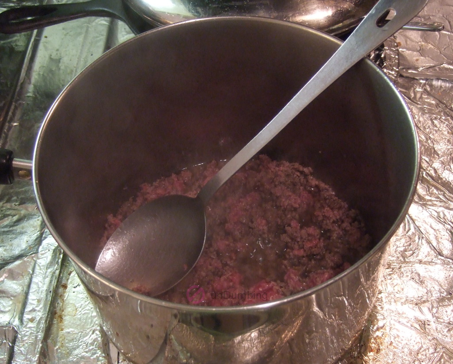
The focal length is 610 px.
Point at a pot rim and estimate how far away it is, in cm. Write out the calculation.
Pixel: (241, 307)
Endpoints: (37, 198), (418, 176)
Size in the image = sqrt((418 - 37)^2 + (198 - 176)^2) = 382 px
Physical size: about 24.0 cm
Depth = focal length * physical size / size in the image = 610 * 24.0 / 382 = 38.3 cm
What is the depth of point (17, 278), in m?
0.527
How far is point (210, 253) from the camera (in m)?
0.535
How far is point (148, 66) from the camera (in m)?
0.529
